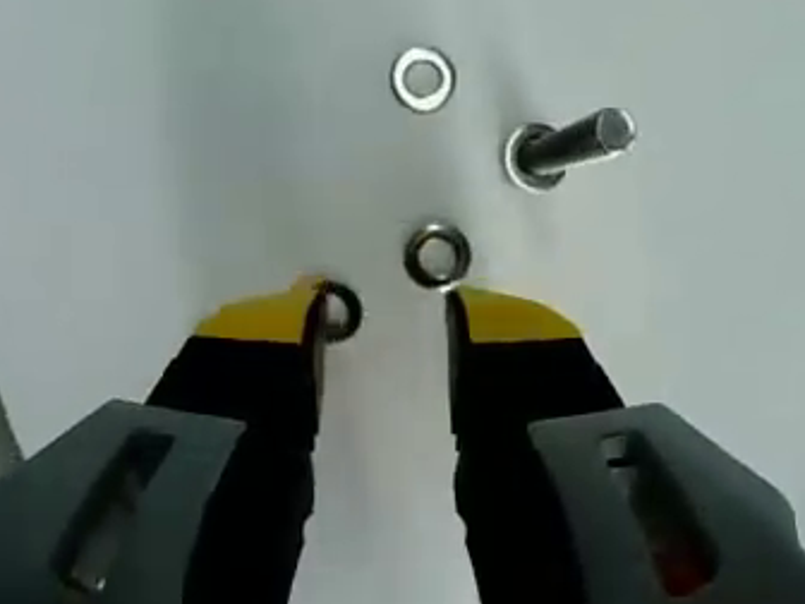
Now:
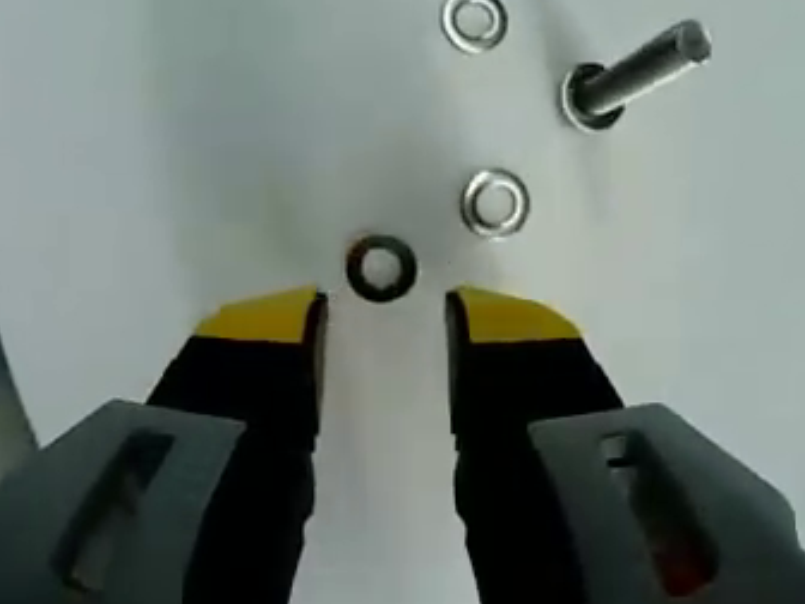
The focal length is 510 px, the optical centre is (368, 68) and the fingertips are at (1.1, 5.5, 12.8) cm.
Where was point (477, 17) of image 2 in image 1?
[427, 77]
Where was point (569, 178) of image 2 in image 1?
[517, 228]
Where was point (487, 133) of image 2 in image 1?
[435, 186]
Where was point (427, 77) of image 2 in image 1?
[378, 133]
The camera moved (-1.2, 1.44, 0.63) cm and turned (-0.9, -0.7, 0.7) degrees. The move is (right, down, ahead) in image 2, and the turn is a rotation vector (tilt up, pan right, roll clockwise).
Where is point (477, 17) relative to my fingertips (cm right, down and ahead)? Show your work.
Match in image 1: (427, 77)
Lens distortion: small
Without the rotation = (427, 77) rotated by (0.9, 0.7, -0.7) degrees = (433, 68)
Disparity in y = 68 - 17 = 51 px
Pixels from centre = 68 - 68 = 0 px
Depth = (focal length * move down - pixels from centre * move ahead) / disparity = (510 * 1.44 - 0 * 0.63) / 51 = (734.4 - 0) / 51 = 734.4 / 51 = 14.4 cm
Right of the camera = (x - centre x) * depth / focal length = (477 - 368) * 14.4 / 510 = 3.1 cm
Down from the camera = (y - centre y) * depth / focal length = (17 - 68) * 14.4 / 510 = -1.4 cm
Offset = (right, down, depth) - fingertips = (3.1, -1.4, 14.4) - (1.1, 5.5, 12.8) = (2.0, -6.9, 1.6) cm
Between the fingers? no
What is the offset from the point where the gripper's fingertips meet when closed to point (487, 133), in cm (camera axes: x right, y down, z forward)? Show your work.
Match in image 1: (435, 186)
Lens distortion: small
Without the rotation = (435, 186) rotated by (0.9, 0.7, -0.7) degrees = (442, 177)
Disparity in x = 442 - 487 = -45 px
Pixels from centre = 442 - 368 = 74 px
Depth = (focal length * move right - pixels from centre * move ahead) / disparity = (510 * (-1.2) - 74 * 0.63) / (-45) = (-612 - 46.62) / (-45) = -658.62 / (-45) = 14.6 cm
Right of the camera = (x - centre x) * depth / focal length = (487 - 368) * 14.6 / 510 = 3.4 cm
Down from the camera = (y - centre y) * depth / focal length = (133 - 68) * 14.6 / 510 = 1.9 cm
Offset = (right, down, depth) - fingertips = (3.4, 1.9, 14.6) - (1.1, 5.5, 12.8) = (2.3, -3.6, 1.8) cm
Between the fingers? no
